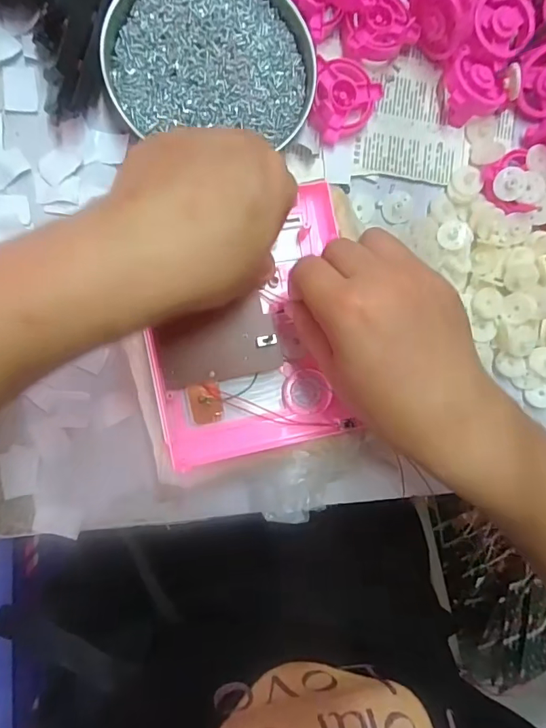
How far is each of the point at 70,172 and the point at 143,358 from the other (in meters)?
0.140

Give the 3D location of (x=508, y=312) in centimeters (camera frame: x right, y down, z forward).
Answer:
(18.0, -3.9, 34.4)

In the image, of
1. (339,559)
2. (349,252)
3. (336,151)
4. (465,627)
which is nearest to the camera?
(349,252)

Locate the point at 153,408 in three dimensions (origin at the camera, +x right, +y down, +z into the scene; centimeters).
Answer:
(-7.3, 2.7, 27.7)

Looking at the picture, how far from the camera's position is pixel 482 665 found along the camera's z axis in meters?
0.610

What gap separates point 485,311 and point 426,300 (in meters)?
0.152

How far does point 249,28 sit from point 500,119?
20.5 cm

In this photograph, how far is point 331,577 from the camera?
16.61 inches

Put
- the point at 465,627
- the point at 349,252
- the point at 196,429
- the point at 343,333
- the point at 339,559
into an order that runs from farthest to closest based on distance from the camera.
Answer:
the point at 465,627 → the point at 339,559 → the point at 196,429 → the point at 349,252 → the point at 343,333

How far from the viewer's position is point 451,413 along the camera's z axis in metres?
0.211

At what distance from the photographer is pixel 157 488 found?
318 mm

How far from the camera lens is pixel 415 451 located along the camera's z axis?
0.220 m

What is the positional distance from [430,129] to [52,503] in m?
0.386

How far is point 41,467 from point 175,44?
0.296 meters

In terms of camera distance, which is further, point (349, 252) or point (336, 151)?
point (336, 151)

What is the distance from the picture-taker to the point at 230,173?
198 millimetres

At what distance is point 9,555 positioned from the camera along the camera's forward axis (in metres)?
0.535

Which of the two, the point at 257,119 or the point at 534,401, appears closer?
the point at 257,119

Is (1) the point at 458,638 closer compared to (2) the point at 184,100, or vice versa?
(2) the point at 184,100

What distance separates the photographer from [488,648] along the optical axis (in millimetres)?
607

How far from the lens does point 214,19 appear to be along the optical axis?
0.293 m

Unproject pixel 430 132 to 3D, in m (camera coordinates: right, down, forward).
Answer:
(0.120, -0.175, 0.342)

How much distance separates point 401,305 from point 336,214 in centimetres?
11.3
